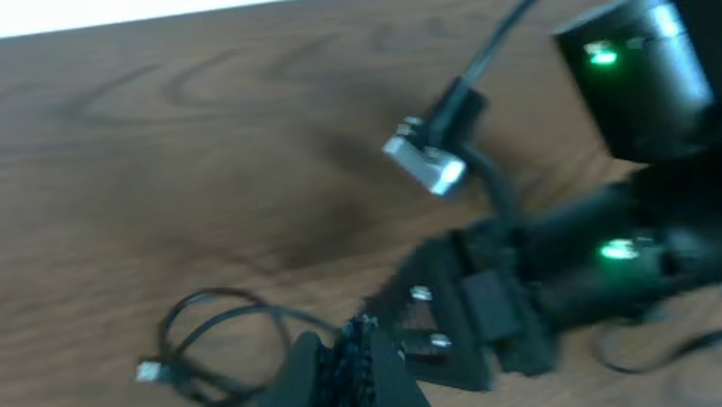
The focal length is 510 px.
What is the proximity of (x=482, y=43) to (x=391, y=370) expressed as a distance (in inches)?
24.93

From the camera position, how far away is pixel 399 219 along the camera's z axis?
0.49 metres

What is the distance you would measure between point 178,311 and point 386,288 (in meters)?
0.22

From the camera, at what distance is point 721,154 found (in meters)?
0.19

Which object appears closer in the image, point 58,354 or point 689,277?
point 689,277

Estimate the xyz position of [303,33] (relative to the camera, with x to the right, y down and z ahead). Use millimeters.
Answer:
(-66, -194, 572)

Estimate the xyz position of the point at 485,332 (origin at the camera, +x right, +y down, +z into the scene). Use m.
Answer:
(0.050, 0.051, 0.208)

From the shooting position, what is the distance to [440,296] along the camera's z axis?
0.22 m

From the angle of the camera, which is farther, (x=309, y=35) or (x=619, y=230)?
(x=309, y=35)

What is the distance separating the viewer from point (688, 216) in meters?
0.20

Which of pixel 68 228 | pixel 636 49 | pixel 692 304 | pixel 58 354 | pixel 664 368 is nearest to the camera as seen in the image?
pixel 636 49

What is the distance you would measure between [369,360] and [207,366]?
1.102ft

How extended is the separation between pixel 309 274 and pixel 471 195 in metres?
0.19

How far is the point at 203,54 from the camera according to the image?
520mm

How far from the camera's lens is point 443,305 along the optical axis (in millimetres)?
217

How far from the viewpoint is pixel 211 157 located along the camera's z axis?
1.523 feet

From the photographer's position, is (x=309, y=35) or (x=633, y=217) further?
(x=309, y=35)

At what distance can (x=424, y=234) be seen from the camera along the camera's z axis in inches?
19.14

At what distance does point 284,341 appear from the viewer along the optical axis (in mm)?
406

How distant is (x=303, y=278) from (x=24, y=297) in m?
0.21

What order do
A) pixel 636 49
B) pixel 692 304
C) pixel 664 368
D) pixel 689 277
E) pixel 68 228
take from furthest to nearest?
pixel 692 304
pixel 664 368
pixel 68 228
pixel 689 277
pixel 636 49

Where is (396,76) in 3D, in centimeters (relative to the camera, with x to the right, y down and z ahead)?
(4.0, -14.5, 57.8)

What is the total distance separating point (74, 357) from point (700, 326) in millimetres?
567
